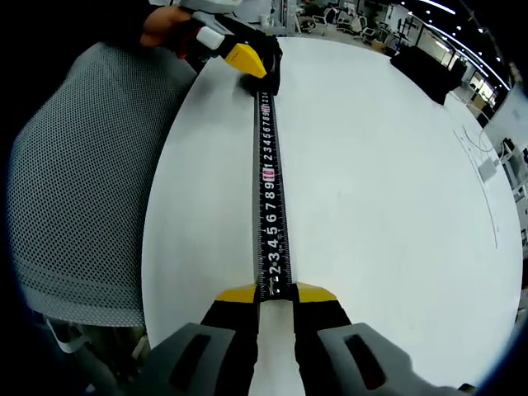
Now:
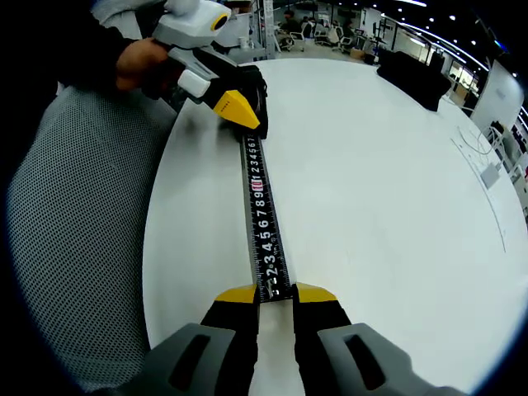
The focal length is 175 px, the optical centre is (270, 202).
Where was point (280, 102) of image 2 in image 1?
[294, 72]
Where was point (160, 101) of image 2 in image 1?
[182, 61]
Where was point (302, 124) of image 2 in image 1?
[312, 91]
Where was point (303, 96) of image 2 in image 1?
[316, 70]
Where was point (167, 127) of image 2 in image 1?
[187, 84]
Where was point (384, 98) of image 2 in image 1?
[394, 85]
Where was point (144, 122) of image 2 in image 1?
[167, 78]
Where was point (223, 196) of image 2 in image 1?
[235, 137]
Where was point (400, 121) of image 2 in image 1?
[405, 105]
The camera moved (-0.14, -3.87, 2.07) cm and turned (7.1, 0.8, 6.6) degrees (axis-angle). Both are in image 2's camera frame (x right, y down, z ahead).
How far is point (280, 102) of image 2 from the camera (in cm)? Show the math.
Same point in image 1: (294, 72)
Lens distortion: too large to triangulate
Depth ≈ 25.7 cm
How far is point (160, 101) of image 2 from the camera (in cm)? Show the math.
Same point in image 1: (182, 61)
Lens distortion: too large to triangulate
Depth ≈ 24.6 cm
